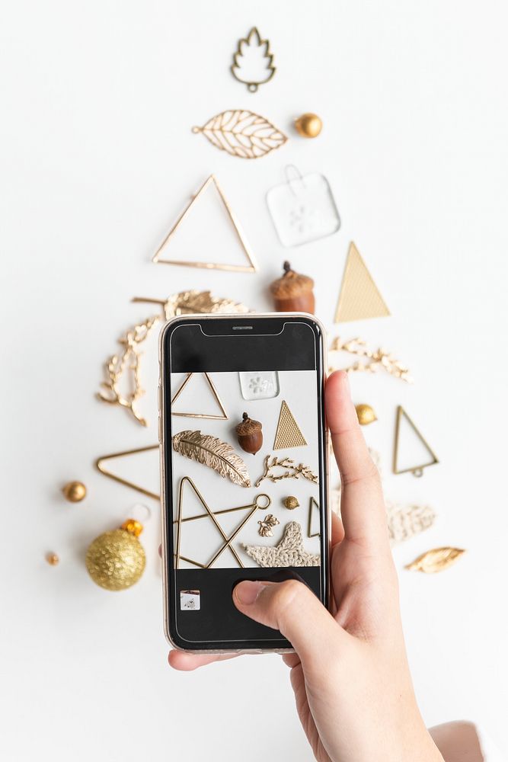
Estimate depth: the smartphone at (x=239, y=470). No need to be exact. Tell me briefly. 443 mm.
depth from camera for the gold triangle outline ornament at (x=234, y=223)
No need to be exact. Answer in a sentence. That's 533 mm.
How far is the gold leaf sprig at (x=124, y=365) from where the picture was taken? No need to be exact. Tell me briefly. 536 mm.
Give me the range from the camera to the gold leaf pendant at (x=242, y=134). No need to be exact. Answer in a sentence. I'd say 534 mm.
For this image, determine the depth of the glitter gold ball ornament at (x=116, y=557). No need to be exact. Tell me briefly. Roughly 508 mm from the viewpoint.
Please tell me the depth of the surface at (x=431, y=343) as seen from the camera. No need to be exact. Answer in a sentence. The surface at (x=431, y=343) sits about 547 mm away.
